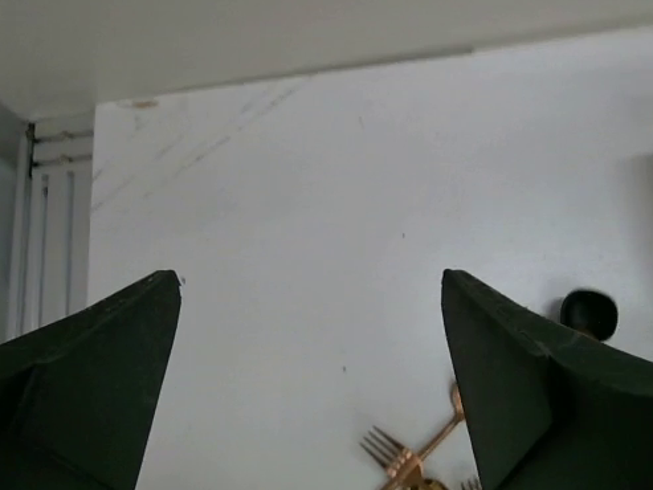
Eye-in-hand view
**How far is the surface at (94, 35) from me, looking through this camera? A rough figure will do.**
Approximately 47 cm.

**In this image, which is closer: the surface at (465, 354) or the surface at (313, 239)?**
The surface at (465, 354).

**Along the viewing direction, how far away is the surface at (131, 178)? A rough figure will do.**
Approximately 55 cm.

